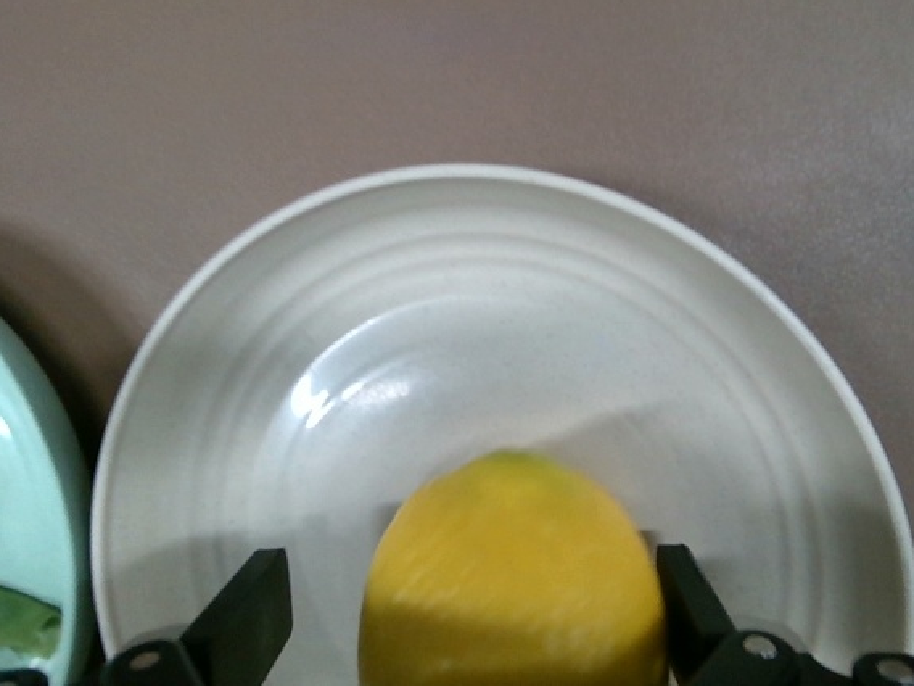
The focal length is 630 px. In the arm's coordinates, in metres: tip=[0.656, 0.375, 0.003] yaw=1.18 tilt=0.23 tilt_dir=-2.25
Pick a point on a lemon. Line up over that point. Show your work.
Lemon: pixel (512, 583)
Where the gripper would land: (474, 554)
Gap right in the picture ~ 0.019 m
Gap up in the picture ~ 0.011 m, after correcting for the viewing angle (in raw pixels, the point is below the landing spot)
Picture right, in the arm's axes = (cos(yaw), sin(yaw)) = (cos(1.18), sin(1.18)) = (0.381, 0.925)
Picture up, in the arm's axes = (-sin(yaw), cos(yaw)) = (-0.925, 0.381)
Move = gap right * picture right + gap up * picture up = 0.019 * (0.381, 0.925) + 0.011 * (-0.925, 0.381) = (-0.003, 0.022) m
New position = tip + move = (0.656, 0.375) + (-0.003, 0.022) = (0.653, 0.397) m
Distance to move = sqrt((-0.003)**2 + 0.022**2) = 0.022 m
Already lined up (within 0.02 m)? 0.022 >= 0.02, so no
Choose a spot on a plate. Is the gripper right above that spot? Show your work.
Plate: pixel (481, 308)
Where the gripper would land: (474, 554)
Gap right in the picture ~ 0.002 m
Gap up in the picture ~ 0.065 m
Picture right, in the arm's axes = (cos(yaw), sin(yaw)) = (cos(1.18), sin(1.18)) = (0.381, 0.925)
Picture up, in the arm's axes = (-sin(yaw), cos(yaw)) = (-0.925, 0.381)
Move = gap right * picture right + gap up * picture up = 0.002 * (0.381, 0.925) + 0.065 * (-0.925, 0.381) = (-0.059, 0.027) m
New position = tip + move = (0.656, 0.375) + (-0.059, 0.027) = (0.597, 0.402) m
Distance to move = sqrt((-0.059)**2 + 0.027**2) = 0.065 m
Lined up (within 0.02 m)? 0.065 >= 0.02, so no
